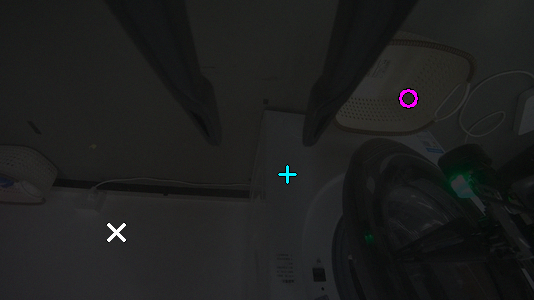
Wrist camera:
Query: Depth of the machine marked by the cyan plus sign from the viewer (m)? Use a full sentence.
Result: Relative to the camera, the machine marked by the cyan plus sign sits at a depth of 0.480 meters.
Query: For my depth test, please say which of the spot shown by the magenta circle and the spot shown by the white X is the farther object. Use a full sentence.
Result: When the spot shown by the magenta circle and the spot shown by the white X are compared by camera distance, the farther is the spot shown by the white X.
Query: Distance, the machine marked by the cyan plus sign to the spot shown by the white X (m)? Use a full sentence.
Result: A straight line from the machine marked by the cyan plus sign to the spot shown by the white X would be 0.792 meters long.
